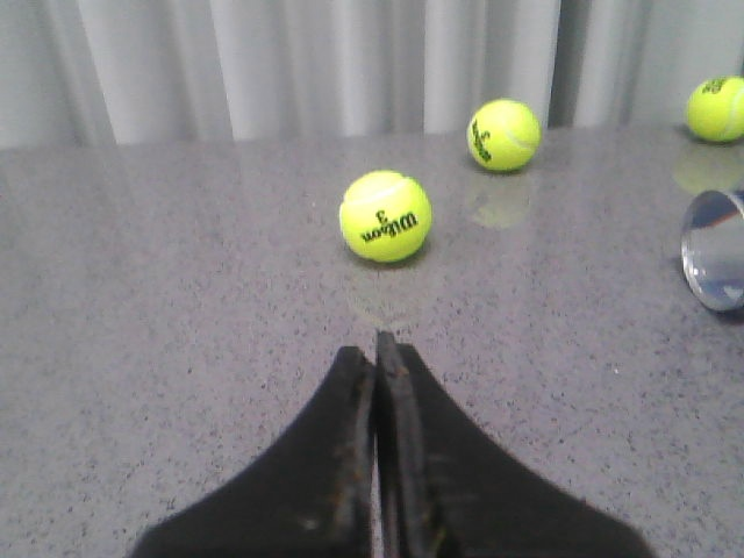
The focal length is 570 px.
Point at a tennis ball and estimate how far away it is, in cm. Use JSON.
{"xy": [386, 208], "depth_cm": 37.9}
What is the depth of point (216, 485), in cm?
26.7
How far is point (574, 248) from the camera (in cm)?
42.5
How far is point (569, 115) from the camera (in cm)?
65.3
